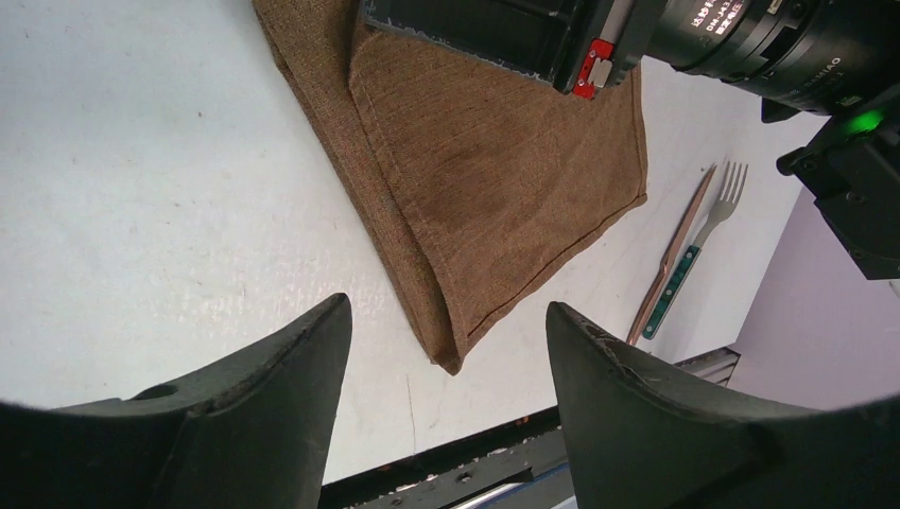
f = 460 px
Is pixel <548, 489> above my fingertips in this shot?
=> no
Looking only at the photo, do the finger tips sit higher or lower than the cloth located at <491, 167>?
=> lower
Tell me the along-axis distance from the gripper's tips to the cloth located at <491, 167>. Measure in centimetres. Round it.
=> approximately 13 cm
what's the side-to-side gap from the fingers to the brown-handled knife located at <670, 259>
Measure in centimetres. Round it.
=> right by 23 cm
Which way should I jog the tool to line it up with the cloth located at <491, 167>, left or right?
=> right
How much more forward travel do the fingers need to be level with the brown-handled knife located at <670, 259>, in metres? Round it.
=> approximately 0.22 m
